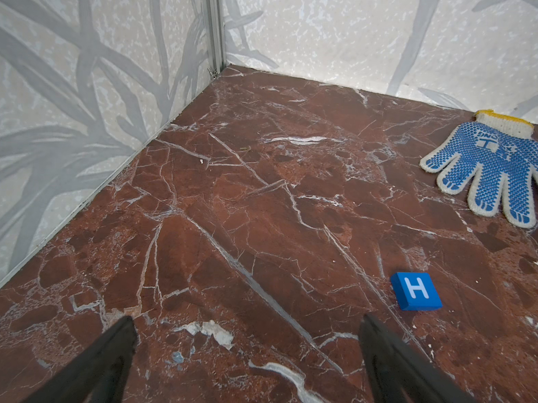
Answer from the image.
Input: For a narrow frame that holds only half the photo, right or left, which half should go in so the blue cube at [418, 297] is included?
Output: right
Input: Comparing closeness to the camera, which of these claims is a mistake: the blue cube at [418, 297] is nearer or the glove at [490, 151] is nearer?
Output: the glove is nearer
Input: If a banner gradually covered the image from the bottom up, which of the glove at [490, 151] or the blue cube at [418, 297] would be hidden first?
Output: the blue cube
